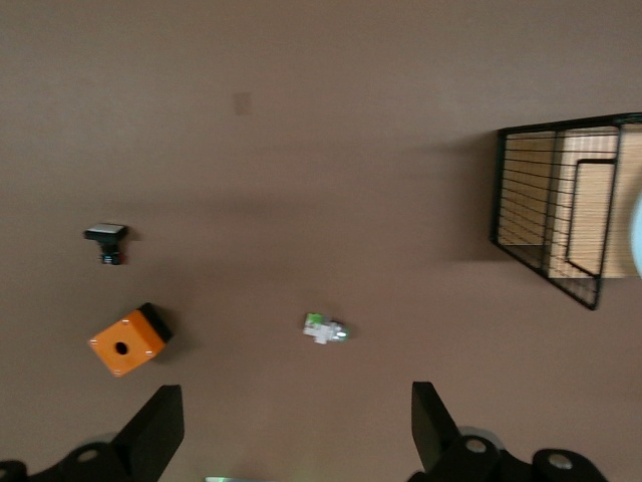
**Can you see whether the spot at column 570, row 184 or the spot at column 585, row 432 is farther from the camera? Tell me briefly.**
The spot at column 585, row 432.

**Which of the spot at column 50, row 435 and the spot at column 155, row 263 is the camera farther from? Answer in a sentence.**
The spot at column 50, row 435 is further.

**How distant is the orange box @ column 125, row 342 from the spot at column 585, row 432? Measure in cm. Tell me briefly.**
~73.5 cm

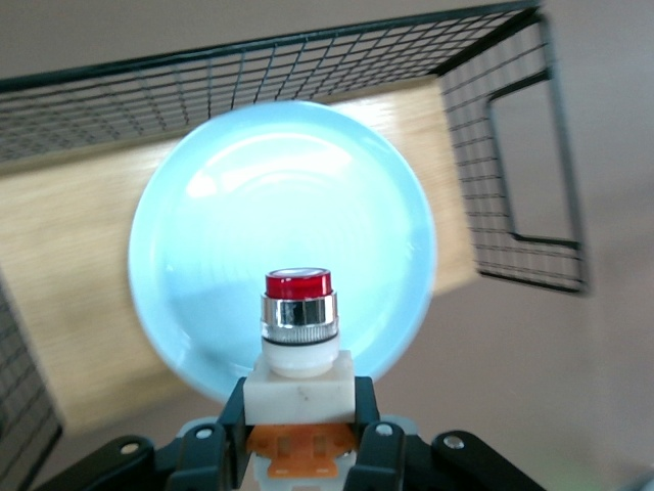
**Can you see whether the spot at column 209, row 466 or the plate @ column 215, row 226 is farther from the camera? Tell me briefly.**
The plate @ column 215, row 226.

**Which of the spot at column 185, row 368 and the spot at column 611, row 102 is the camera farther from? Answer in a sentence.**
The spot at column 611, row 102 is further.

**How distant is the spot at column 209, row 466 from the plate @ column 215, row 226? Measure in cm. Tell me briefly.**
~15.7 cm

